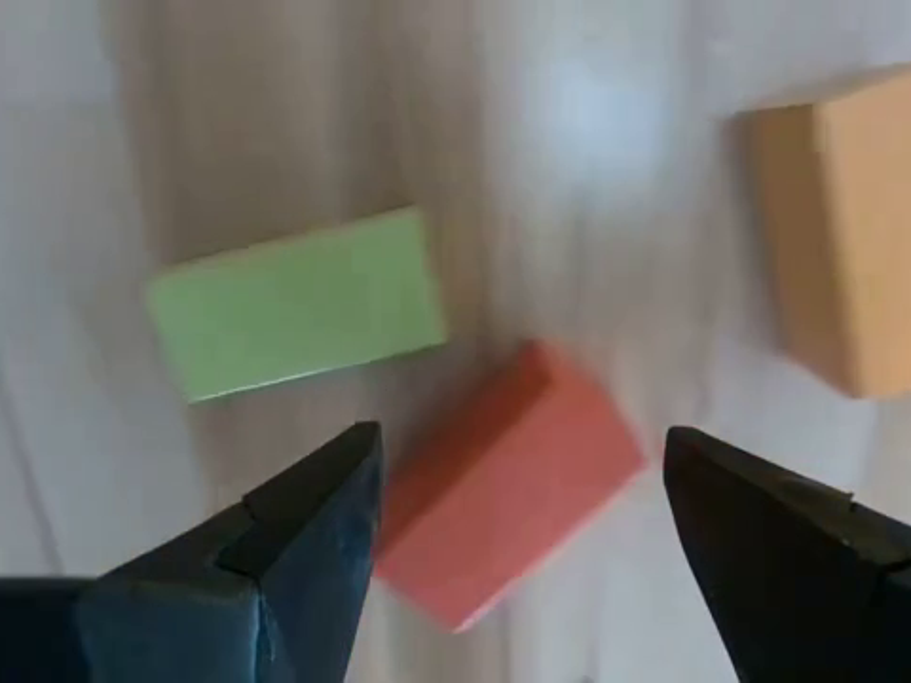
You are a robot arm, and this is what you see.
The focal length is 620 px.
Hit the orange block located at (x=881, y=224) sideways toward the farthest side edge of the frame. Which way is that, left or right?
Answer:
left
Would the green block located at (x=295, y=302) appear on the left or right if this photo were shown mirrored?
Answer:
right
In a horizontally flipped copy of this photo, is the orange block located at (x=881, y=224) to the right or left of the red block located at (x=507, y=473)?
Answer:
left
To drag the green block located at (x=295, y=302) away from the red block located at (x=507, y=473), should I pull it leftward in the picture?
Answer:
yes
